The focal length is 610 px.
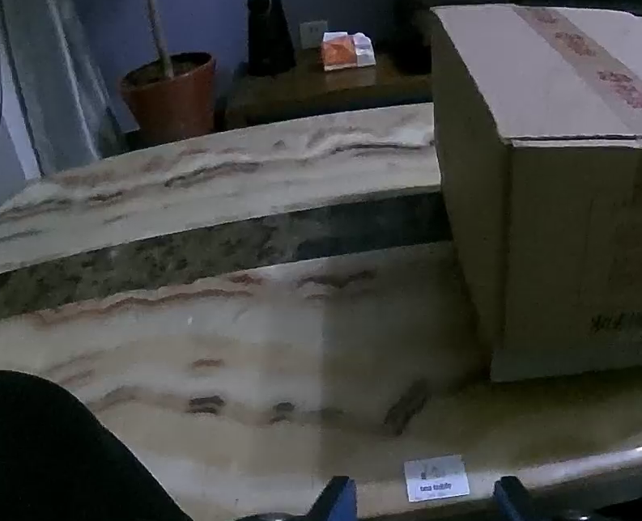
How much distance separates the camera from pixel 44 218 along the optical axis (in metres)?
0.835

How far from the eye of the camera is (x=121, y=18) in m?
1.632

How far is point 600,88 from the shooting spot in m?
0.373

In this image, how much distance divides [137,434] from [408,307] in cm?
26.6

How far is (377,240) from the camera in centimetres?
64.4

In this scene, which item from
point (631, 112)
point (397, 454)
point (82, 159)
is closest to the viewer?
point (631, 112)

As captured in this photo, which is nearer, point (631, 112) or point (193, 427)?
point (631, 112)

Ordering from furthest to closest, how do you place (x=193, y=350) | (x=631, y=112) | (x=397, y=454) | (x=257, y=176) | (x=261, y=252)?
1. (x=257, y=176)
2. (x=261, y=252)
3. (x=193, y=350)
4. (x=397, y=454)
5. (x=631, y=112)

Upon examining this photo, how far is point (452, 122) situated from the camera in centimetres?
52.0

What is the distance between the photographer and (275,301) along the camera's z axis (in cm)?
58.4

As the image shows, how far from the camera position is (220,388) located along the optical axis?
501 mm

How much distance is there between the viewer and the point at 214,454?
0.445 m

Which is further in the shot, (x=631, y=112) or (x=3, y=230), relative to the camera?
(x=3, y=230)

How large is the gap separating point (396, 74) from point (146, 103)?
24.16 inches

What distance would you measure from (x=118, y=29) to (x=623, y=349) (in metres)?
1.678

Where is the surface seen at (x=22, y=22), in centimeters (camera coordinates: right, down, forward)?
(-77.5, -62.4, 131.7)

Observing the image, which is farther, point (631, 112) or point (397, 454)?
point (397, 454)

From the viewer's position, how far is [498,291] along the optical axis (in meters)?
0.375

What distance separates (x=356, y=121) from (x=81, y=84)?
0.908 metres

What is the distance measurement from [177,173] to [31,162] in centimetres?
85.7

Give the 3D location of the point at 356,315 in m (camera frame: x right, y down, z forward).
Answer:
(0.032, 0.050, 0.550)

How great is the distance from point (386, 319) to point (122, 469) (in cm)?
32.0

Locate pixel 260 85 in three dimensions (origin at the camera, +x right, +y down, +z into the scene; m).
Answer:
(-0.169, -0.461, 1.540)
